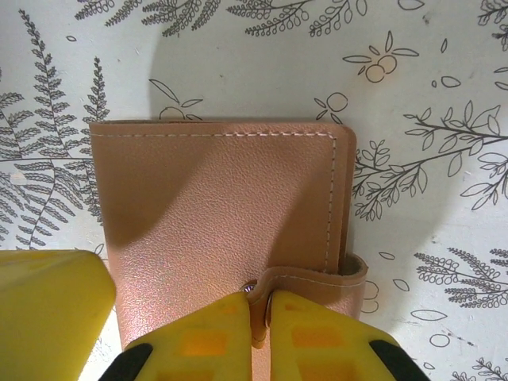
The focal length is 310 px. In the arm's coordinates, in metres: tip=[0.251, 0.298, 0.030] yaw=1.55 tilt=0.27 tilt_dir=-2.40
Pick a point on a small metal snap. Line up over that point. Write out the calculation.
Small metal snap: pixel (249, 286)
Where the gripper would land: (269, 276)
Gap right in the picture ≈ -0.003 m
Gap up in the picture ≈ 0.006 m (measured parallel to the ground, though from here the point appears below the landing spot)
Picture right, in the arm's axes = (cos(yaw), sin(yaw)) = (cos(1.55), sin(1.55)) = (0.021, 1.000)
Picture up, in the arm's axes = (-sin(yaw), cos(yaw)) = (-1.000, 0.021)
Move = gap right × picture right + gap up × picture up = -0.003 × (0.021, 1.000) + 0.006 × (-1.000, 0.021) = (-0.006, -0.003) m
New position = tip + move = (0.251, 0.298) + (-0.006, -0.003) = (0.245, 0.295) m
Length of the move = √((-0.006)² + (-0.003)²) = 0.007 m
Lined up before moving (within 0.02 m)? 0.007 < 0.02, so yes
